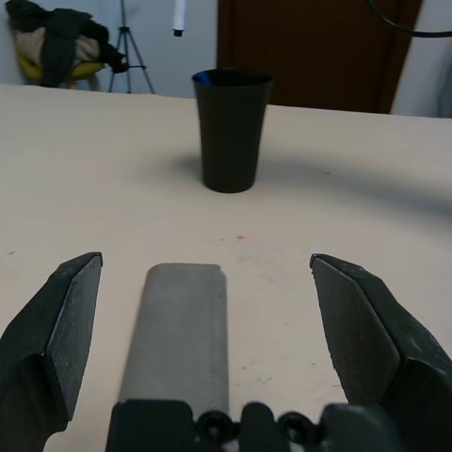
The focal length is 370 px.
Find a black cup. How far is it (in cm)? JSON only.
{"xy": [233, 96], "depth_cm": 33.6}
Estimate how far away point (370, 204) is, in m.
0.37
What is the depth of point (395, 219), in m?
0.34
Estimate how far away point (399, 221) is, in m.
0.34
